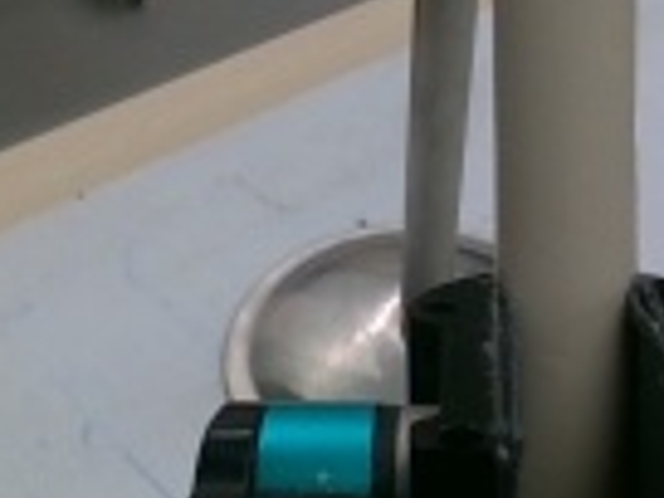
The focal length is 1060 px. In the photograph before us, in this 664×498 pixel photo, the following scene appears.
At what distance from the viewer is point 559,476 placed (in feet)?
0.317

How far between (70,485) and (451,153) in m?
0.167

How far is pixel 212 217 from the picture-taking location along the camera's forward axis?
0.463 metres

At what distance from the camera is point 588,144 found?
0.316 ft

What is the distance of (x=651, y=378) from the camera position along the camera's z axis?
0.296 feet

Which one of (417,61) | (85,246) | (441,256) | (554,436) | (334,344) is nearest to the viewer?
(554,436)

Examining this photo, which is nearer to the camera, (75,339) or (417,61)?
(417,61)

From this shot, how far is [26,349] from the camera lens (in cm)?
40.8

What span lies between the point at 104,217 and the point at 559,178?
1.266 ft

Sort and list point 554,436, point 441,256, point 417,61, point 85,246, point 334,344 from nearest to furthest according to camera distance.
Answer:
point 554,436 < point 417,61 < point 441,256 < point 334,344 < point 85,246

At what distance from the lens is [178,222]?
462 millimetres

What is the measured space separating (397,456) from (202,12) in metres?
1.855

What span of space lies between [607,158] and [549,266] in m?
0.011

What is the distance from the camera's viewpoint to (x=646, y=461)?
9.3 cm

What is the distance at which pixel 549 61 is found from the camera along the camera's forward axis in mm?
97

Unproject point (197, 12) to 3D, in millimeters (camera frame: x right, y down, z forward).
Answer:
(-221, -400, 1874)

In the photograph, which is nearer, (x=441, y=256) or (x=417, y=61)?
(x=417, y=61)

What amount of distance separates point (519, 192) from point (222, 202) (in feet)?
1.240

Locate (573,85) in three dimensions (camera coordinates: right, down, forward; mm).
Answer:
(22, -15, 97)

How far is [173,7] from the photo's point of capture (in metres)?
1.881

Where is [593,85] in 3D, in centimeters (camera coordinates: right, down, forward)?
(2.4, -1.5, 9.6)
